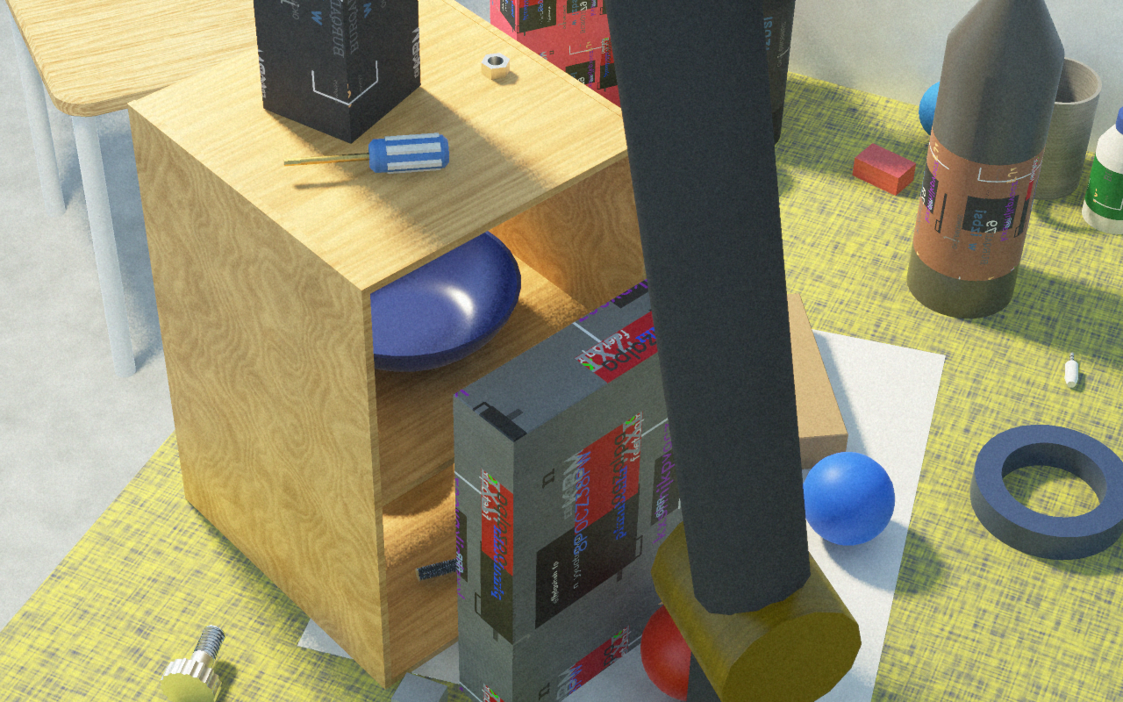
[request] Distance from camera to the plug at pixel <1071, 371>: does it exceed 2.4 feet?
a) No b) Yes
[reply] b
[request] Depth of the screwdriver at pixel <393, 154> from the viewer?
a) 4.0 feet b) 1.9 feet
[reply] a
[request] the depth at the point at <1101, 254>?
a) 11.2 feet b) 2.9 feet c) 5.7 feet d) 22.0 feet
[reply] c
[request] The bolt at pixel <196, 671> closer than 7.6 feet to the lens?
a) No b) Yes
[reply] b
